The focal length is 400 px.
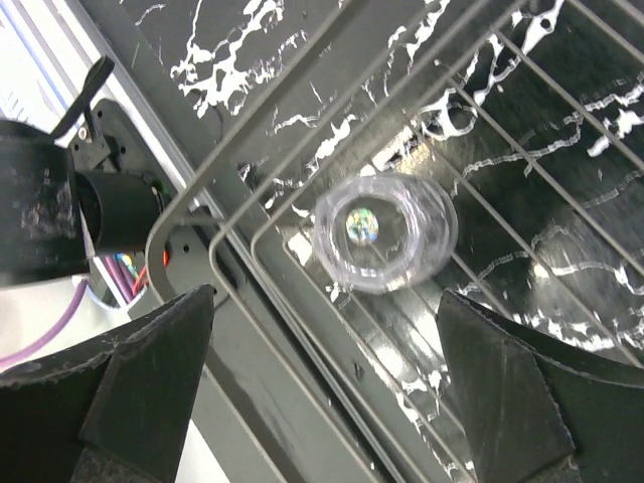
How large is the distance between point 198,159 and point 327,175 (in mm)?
110

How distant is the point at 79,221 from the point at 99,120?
0.148 m

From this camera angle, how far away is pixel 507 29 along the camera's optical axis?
0.703 ft

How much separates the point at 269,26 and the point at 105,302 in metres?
0.272

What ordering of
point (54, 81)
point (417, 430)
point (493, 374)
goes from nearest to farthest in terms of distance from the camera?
point (493, 374) → point (417, 430) → point (54, 81)

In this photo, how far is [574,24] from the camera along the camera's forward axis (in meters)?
0.202

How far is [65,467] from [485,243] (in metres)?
0.215

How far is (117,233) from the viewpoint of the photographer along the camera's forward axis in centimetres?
26.8

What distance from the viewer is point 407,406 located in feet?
0.838

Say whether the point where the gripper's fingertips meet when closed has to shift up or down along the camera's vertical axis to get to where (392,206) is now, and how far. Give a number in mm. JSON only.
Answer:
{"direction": "up", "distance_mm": 35}

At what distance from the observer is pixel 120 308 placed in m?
0.348

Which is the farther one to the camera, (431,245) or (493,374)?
(431,245)

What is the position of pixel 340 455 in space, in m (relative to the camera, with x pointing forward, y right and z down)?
(0.277, 0.010, 0.148)

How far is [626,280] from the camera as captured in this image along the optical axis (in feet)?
0.666

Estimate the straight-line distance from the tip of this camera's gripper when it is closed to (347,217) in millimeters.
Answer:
35

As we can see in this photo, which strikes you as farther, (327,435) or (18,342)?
(18,342)

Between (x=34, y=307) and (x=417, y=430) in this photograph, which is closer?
(x=417, y=430)

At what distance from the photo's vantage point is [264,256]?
28.7 cm

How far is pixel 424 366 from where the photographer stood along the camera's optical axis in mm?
249

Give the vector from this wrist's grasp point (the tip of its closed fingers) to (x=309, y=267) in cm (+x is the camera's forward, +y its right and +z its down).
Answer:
(12.5, -1.0, -0.5)

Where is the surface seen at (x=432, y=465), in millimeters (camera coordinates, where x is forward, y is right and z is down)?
(252, 69, 142)

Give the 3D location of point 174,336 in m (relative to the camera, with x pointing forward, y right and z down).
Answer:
(0.113, -0.044, 0.026)

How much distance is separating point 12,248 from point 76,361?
0.511ft

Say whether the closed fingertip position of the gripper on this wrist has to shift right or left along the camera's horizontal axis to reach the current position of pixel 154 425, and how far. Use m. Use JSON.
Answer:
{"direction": "left", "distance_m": 0.042}

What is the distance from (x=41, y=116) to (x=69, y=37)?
7.8cm

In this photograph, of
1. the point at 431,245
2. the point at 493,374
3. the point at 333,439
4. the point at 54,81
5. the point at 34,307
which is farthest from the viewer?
the point at 34,307

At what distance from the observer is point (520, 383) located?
0.274 ft
